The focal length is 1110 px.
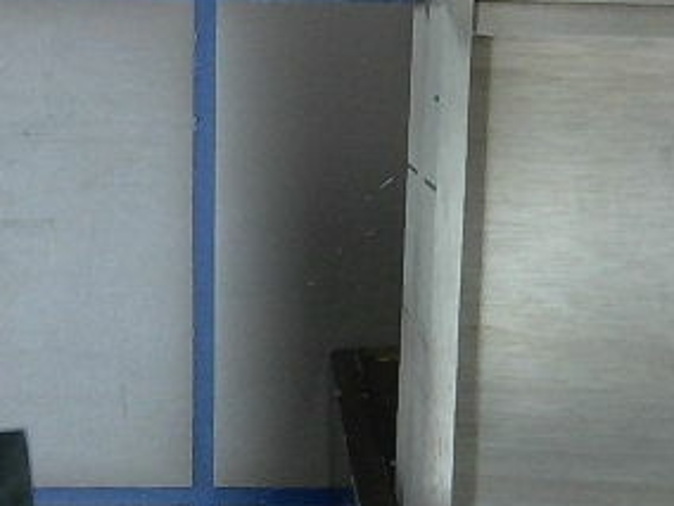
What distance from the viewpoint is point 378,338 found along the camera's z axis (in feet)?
1.684

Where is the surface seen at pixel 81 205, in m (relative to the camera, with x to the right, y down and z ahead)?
(-0.113, -0.021, 0.488)

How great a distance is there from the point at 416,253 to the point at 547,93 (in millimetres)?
76

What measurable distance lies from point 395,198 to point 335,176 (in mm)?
28

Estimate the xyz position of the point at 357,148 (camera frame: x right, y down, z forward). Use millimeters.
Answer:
(9, -46, 490)

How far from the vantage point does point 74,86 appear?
0.475 metres

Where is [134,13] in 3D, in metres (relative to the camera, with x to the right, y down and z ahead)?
(-0.087, -0.103, 0.468)

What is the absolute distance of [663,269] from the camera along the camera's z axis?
1.257 feet

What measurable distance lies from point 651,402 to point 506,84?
0.121 metres

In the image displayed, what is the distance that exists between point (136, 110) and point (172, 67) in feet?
0.080

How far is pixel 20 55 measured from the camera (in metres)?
0.469

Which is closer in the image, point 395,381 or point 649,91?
point 649,91

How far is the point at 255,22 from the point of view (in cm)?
47.3

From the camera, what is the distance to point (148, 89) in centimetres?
47.7

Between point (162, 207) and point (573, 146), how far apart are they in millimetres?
196

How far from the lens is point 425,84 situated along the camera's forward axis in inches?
15.00

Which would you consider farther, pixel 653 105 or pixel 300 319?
pixel 300 319

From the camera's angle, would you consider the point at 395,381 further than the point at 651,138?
Yes

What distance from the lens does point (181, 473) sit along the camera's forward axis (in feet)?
1.718

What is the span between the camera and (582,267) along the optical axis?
380 millimetres

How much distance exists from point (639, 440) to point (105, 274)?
0.782 ft
